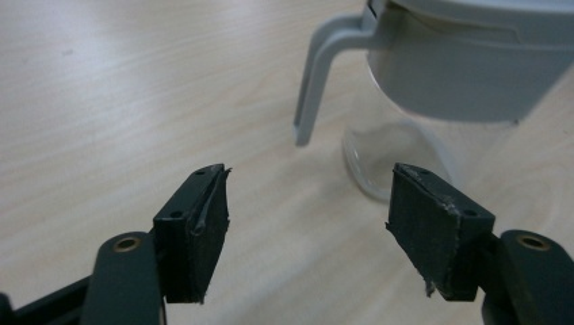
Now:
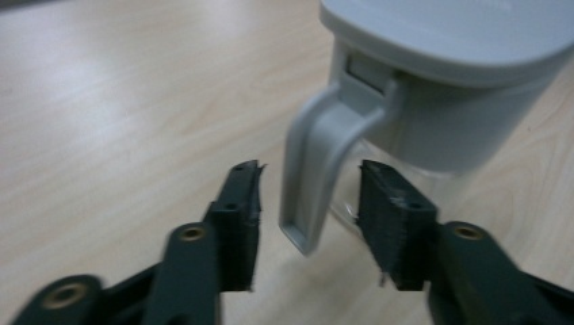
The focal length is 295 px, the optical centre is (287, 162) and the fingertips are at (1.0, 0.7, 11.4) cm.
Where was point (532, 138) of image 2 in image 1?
[568, 141]
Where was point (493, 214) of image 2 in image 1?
[530, 202]
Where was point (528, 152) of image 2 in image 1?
[564, 152]
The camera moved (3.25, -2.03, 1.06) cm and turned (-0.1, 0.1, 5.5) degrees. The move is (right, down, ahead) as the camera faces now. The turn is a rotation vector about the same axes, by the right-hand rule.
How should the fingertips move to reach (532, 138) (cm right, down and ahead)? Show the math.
Match in image 1: (568, 141)
Lens distortion: small
Without the rotation = (568, 141) rotated by (0.1, -0.1, -5.5) degrees = (564, 114)
Disparity in x = 564 - 532 = 32 px
Pixels from centre = 564 - 287 = 277 px
Depth = (focal length · move right - pixels from centre · move ahead) / disparity = (295 · 3.25 - 277 · 1.06) / 32 = (958.75 - 293.62) / 32 = 665.13 / 32 = 20.8 cm
Right of the camera ≈ 17.5 cm
Down from the camera ≈ -1.7 cm
From the fingertips = (right, down, depth) - fingertips = (17.5, -1.7, 20.8) - (1.0, 0.7, 11.4) = (16.5, -2.4, 9.4) cm
Would closing now pinch that exact spot? no
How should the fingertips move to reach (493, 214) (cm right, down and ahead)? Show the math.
Match in image 1: (530, 202)
Lens distortion: small
Without the rotation = (530, 202) rotated by (0.1, -0.1, -5.5) degrees = (532, 178)
Disparity in x = 532 - 493 = 39 px
Pixels from centre = 532 - 287 = 245 px
Depth = (focal length · move right - pixels from centre · move ahead) / disparity = (295 · 3.25 - 245 · 1.06) / 39 = (958.75 - 259.7) / 39 = 699.05 / 39 = 17.9 cm
Right of the camera ≈ 12.7 cm
Down from the camera ≈ 3.2 cm
From the fingertips = (right, down, depth) - fingertips = (12.7, 3.2, 17.9) - (1.0, 0.7, 11.4) = (11.7, 2.5, 6.5) cm
Would closing now pinch that exact spot? no
